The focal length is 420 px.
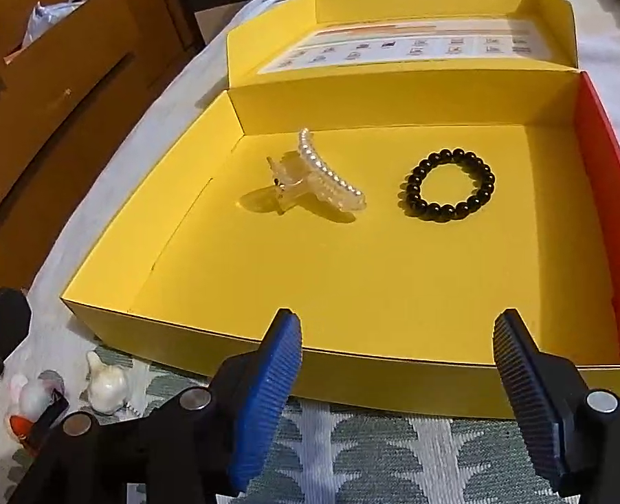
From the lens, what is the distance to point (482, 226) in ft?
0.821

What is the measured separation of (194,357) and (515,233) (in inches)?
7.97

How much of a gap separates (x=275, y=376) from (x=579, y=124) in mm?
303

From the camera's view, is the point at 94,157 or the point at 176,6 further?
the point at 176,6

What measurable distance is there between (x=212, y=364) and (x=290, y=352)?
12.0 cm

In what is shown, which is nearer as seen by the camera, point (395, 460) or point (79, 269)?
point (395, 460)

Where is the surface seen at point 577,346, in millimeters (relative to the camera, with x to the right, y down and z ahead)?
(131, 51, 180)

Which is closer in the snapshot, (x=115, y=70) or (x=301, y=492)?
(x=301, y=492)

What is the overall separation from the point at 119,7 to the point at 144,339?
3.825ft

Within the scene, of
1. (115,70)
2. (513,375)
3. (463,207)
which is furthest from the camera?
(115,70)

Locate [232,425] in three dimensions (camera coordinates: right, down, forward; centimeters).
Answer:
(-1.7, 3.5, 8.1)

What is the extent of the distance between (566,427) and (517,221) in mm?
206

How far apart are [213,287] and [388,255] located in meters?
0.121

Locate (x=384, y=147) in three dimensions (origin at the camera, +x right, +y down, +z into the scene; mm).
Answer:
(60, -86, 340)

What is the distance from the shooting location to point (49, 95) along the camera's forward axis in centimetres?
85.1

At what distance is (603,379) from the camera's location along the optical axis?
12.7cm

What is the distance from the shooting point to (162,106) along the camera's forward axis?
20.64 inches

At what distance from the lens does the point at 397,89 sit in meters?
0.335

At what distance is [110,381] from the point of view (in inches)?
9.39

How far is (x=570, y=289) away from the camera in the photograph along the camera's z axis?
0.663ft

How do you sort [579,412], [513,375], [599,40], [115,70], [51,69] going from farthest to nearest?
[115,70] → [51,69] → [599,40] → [513,375] → [579,412]

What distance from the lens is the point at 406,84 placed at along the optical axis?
329 millimetres

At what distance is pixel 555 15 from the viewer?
1.062ft
